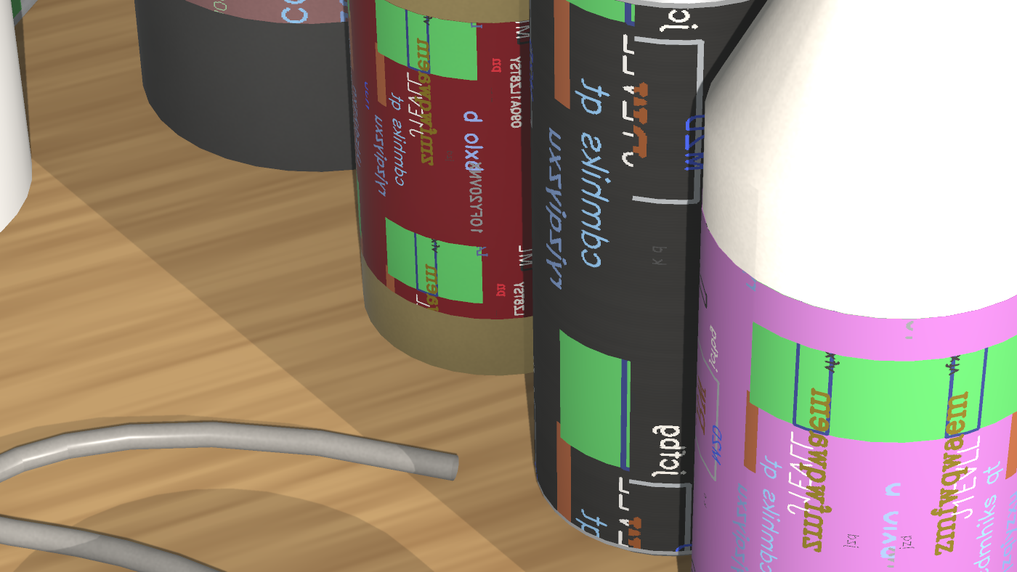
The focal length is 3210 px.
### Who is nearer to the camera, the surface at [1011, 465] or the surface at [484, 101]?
It's the surface at [1011, 465].

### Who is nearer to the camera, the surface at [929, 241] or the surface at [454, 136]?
It's the surface at [929, 241].

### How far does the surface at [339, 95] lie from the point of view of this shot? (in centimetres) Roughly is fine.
Maybe 71 cm.

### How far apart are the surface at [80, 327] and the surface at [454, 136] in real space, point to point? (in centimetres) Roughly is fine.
Best guess: 10 cm.

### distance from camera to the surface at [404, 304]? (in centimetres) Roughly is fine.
I'd say 67 cm.

